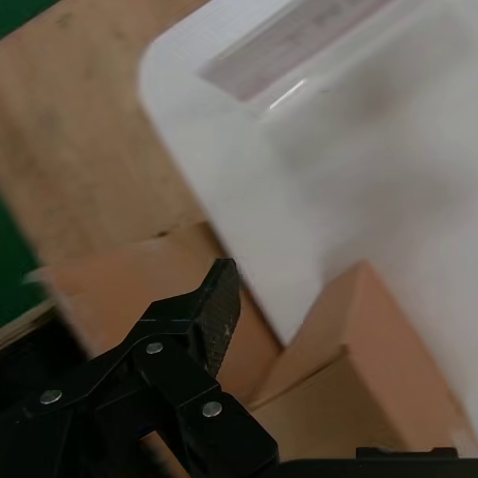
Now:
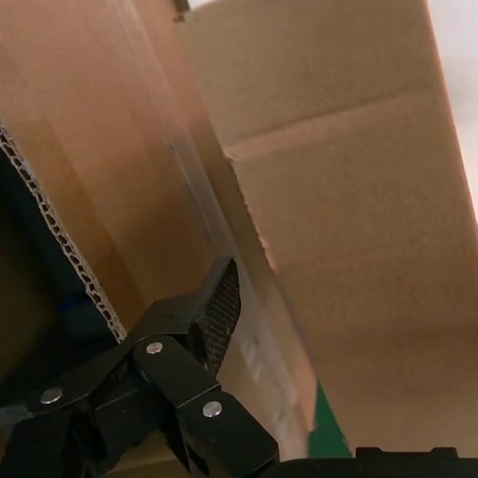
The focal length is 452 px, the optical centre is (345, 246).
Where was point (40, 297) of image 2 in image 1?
out of view
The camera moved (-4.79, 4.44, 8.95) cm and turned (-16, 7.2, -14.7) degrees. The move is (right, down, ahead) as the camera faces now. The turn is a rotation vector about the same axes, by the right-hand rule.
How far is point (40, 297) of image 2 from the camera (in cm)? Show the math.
Same point in image 1: out of view, so can't triangulate
Estimated depth ≈ 45.6 cm
